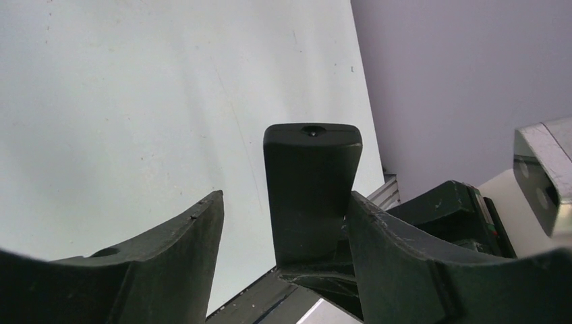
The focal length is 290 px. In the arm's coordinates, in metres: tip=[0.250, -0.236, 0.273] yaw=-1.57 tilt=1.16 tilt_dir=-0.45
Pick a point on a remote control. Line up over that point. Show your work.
Remote control: at (311, 182)
Going straight down, the gripper lands at: (285, 199)
Gap right in the image ≈ -0.003 m
Gap up in the image ≈ 0.008 m
Image right, in the arm's axes = (cos(yaw), sin(yaw)) = (cos(-1.57), sin(-1.57)) = (0.001, -1.000)
Image up, in the arm's axes = (-sin(yaw), cos(yaw)) = (1.000, 0.001)
Move = gap right × image right + gap up × image up = -0.003 × (0.001, -1.000) + 0.008 × (1.000, 0.001) = (0.008, 0.003) m
New position = tip + move = (0.250, -0.236) + (0.008, 0.003) = (0.258, -0.233) m
Length of the move = √(0.008² + 0.003²) = 0.009 m
Lined up to begin with (within 0.02 m)? 0.009 < 0.02, so yes
